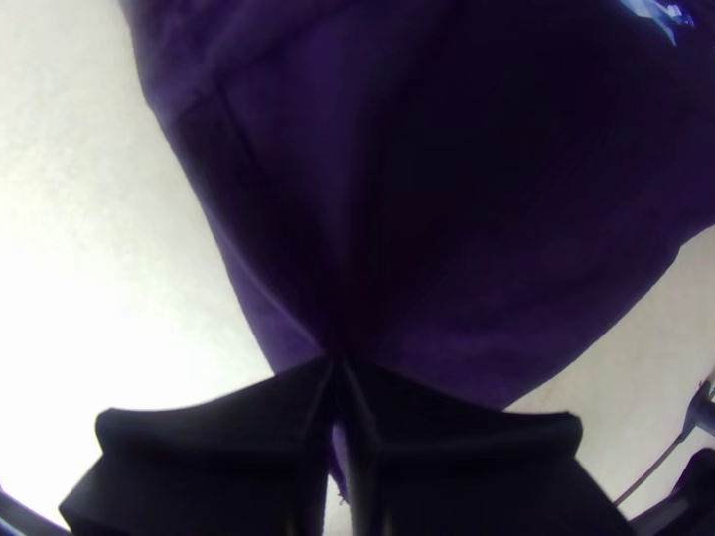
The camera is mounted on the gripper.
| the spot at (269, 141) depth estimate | 11.5cm |
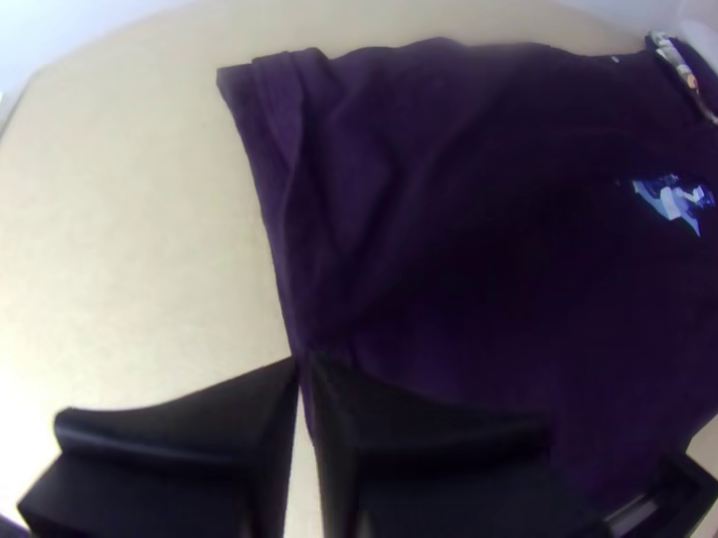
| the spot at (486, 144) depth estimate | 19.6cm |
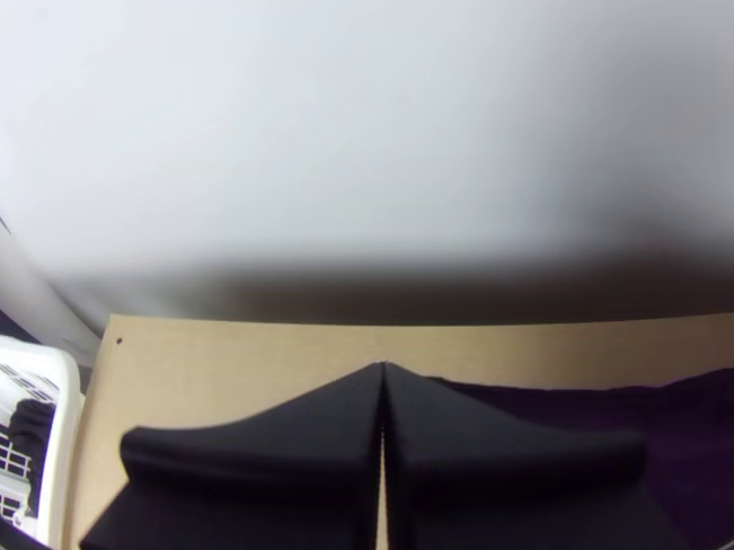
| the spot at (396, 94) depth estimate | 25.0cm |
